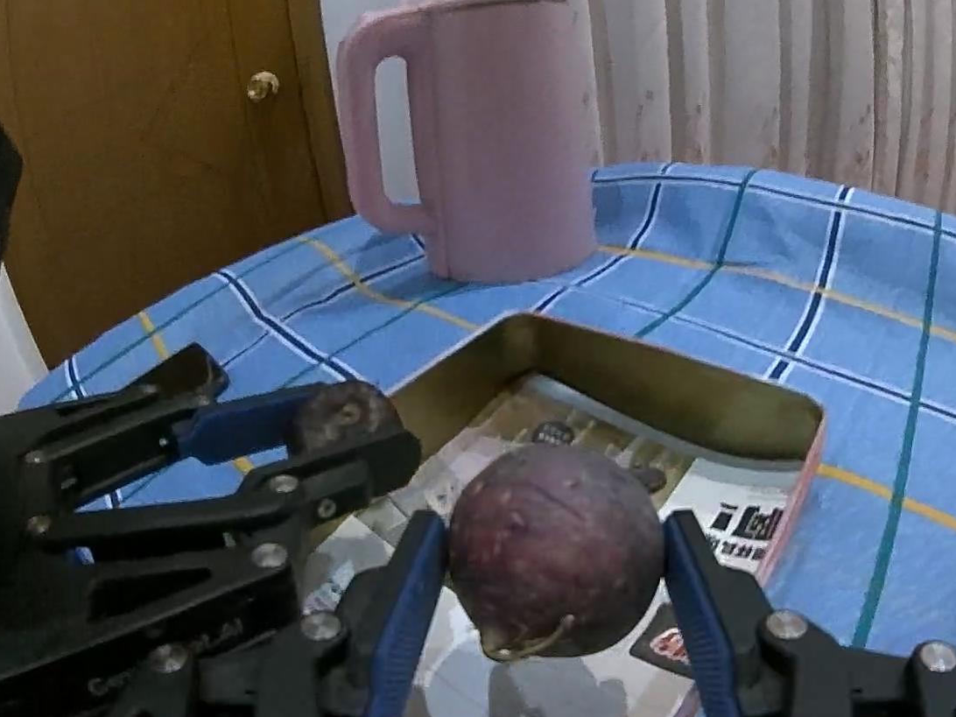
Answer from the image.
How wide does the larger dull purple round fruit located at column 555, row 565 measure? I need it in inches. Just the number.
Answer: 1.8
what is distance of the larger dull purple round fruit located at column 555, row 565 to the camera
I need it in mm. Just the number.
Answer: 95
